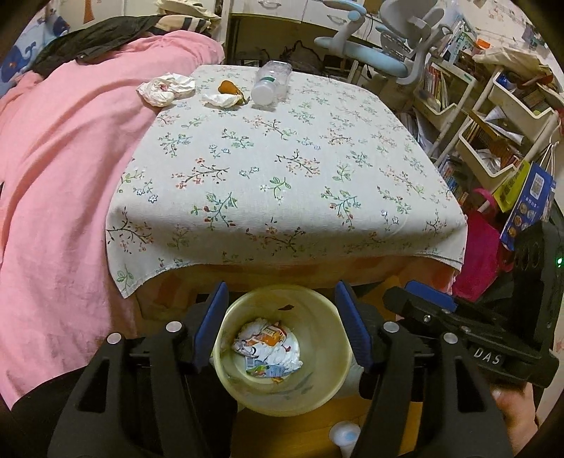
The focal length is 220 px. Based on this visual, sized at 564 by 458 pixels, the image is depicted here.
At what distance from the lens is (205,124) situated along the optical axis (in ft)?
0.861

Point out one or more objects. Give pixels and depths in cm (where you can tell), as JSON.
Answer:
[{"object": "desk chair", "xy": [381, 53]}, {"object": "clear plastic bottle", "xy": [271, 83]}, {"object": "crumpled tissue wad", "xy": [164, 90], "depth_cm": 27.1}, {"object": "small white cap", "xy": [344, 435]}, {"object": "pink blanket", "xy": [53, 194]}, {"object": "pale yellow trash bin", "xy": [328, 384], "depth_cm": 28.1}]

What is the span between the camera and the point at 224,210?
19.0 centimetres

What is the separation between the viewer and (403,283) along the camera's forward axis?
1.392 ft

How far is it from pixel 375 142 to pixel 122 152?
15.07 inches

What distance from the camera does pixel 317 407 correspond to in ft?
0.772

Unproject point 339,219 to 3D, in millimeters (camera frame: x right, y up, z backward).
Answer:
(59, 10, -213)

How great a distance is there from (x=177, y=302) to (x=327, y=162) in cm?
32.2

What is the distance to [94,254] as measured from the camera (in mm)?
145

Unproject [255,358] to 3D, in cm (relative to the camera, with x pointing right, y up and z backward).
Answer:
(-5.7, -29.2, -42.5)

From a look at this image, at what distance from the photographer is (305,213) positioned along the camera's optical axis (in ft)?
0.676

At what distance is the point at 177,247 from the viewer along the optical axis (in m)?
0.210

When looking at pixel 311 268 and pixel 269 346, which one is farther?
pixel 269 346

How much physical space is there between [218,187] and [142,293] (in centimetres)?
17.6

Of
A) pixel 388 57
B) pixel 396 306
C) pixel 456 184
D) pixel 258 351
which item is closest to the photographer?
pixel 396 306

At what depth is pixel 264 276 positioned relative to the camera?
341 millimetres

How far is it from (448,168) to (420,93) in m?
0.412

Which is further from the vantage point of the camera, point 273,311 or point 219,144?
point 273,311
